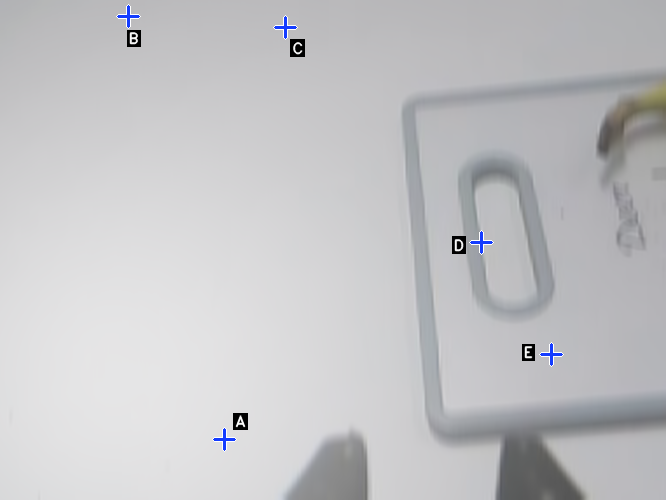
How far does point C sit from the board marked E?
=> 317 millimeters.
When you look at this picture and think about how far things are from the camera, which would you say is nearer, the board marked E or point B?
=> The board marked E.
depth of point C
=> 593 millimeters.
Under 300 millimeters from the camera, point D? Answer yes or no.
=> No.
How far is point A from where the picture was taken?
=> 387 millimeters.
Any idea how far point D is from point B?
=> 329 millimeters.
